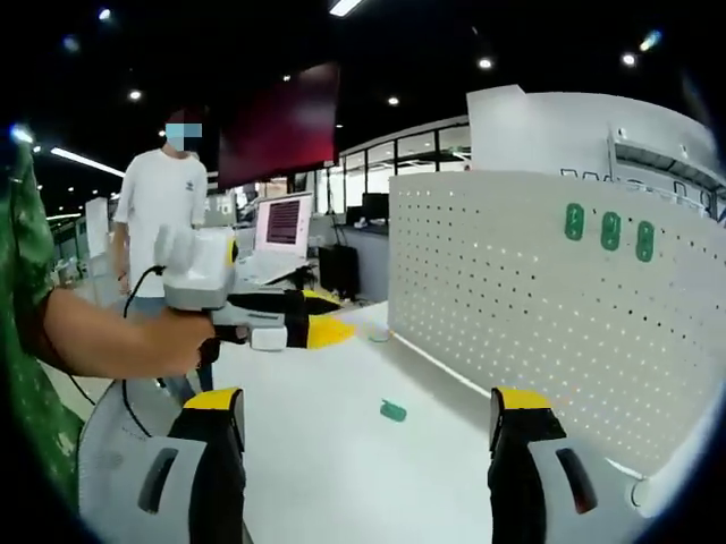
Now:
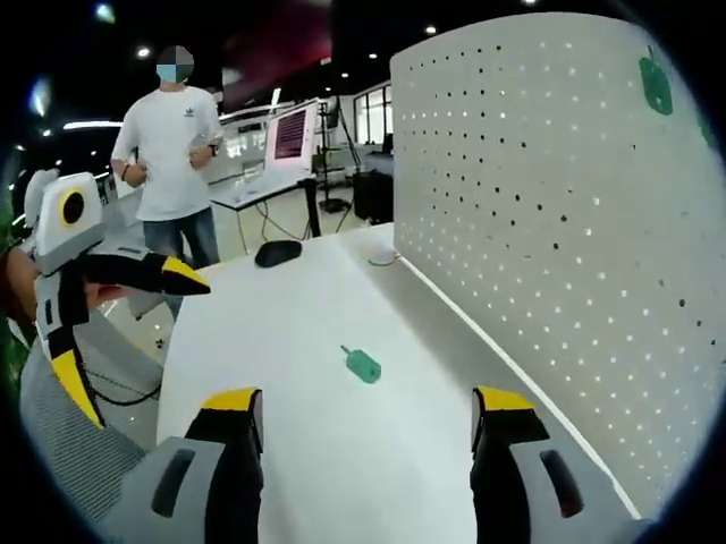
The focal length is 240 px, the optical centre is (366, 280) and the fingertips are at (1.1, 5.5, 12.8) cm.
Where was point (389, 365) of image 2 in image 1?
[412, 410]
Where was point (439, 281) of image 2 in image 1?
[431, 351]
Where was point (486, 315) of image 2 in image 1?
[477, 374]
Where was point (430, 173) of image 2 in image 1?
[422, 276]
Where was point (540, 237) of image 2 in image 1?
[505, 320]
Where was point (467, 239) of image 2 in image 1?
[452, 322]
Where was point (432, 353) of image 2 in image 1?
[444, 404]
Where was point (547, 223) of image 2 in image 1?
[509, 312]
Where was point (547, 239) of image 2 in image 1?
[514, 323]
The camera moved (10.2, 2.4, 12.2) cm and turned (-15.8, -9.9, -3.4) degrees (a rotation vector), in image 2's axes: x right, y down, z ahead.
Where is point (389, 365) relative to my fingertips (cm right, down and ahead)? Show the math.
Match in image 1: (412, 410)
Lens distortion: too large to triangulate
Estimated depth ≈ 25.5 cm
Right of the camera ≈ 2.6 cm
Down from the camera ≈ 9.5 cm
Offset = (right, down, depth) - fingertips = (2.6, 9.5, 25.5) - (1.1, 5.5, 12.8) = (1.5, 4.0, 12.7) cm
Between the fingers? no
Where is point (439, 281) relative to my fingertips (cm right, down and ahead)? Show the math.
Match in image 1: (431, 351)
Lens distortion: small
With the camera's turn undone = (431, 351) rotated by (15.8, 9.9, 3.4) degrees = (472, 290)
Disparity in x = 472 - 439 = 33 px
Pixels from centre = 472 - 366 = 106 px
Depth = (focal length * move right - pixels from centre * move ahead) / disparity = (240 * 10.2 - 106 * 12.2) / 33 = (2448 - 1293.2) / 33 = 1154.8 / 33 = 35.0 cm
Right of the camera ≈ 10.9 cm
Down from the camera ≈ 0.1 cm
Offset = (right, down, depth) - fingertips = (10.9, 0.1, 35.0) - (1.1, 5.5, 12.8) = (9.8, -5.4, 22.2) cm
Between the fingers? no
